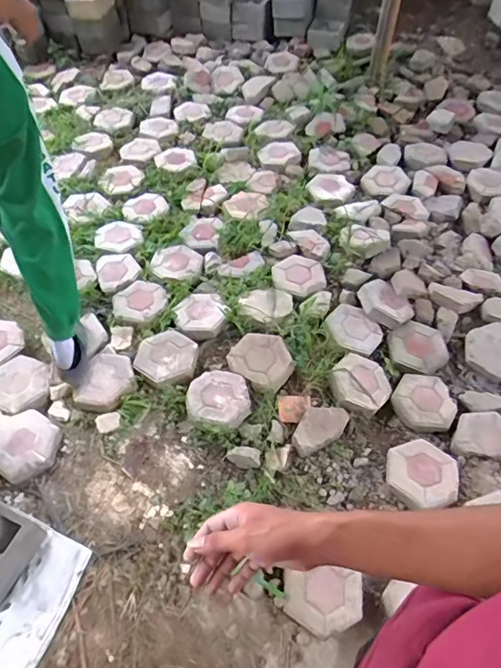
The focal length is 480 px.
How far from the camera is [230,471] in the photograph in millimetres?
1414

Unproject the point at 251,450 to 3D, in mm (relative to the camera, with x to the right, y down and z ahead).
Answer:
(3, 345, 1421)

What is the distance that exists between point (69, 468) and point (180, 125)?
1734mm

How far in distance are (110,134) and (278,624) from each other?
7.290 ft

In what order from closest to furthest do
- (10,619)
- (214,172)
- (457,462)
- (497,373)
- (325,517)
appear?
(325,517)
(10,619)
(457,462)
(497,373)
(214,172)

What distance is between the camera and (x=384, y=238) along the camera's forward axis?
1.962 meters

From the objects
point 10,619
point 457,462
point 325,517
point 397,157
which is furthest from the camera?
point 397,157

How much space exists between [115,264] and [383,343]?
1.084 metres

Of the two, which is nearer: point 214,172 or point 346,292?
point 346,292

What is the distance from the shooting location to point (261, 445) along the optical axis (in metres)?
1.451

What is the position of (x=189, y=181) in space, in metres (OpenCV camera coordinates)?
(-0.276, -0.684, 2.156)

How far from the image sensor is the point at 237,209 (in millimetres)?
2055

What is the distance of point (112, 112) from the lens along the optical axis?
248.8cm

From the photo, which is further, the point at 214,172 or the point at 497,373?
the point at 214,172

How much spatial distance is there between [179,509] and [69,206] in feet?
4.509

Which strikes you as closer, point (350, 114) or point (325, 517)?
point (325, 517)

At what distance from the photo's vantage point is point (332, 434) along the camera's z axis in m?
1.517

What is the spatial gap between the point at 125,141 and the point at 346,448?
1820mm

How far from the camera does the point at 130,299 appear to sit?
1.779 metres

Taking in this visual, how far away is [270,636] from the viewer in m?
1.232

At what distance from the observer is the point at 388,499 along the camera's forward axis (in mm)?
1439

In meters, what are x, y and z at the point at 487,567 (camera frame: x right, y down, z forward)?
(0.213, 0.210, 0.432)

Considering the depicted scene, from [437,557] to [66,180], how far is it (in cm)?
222.2
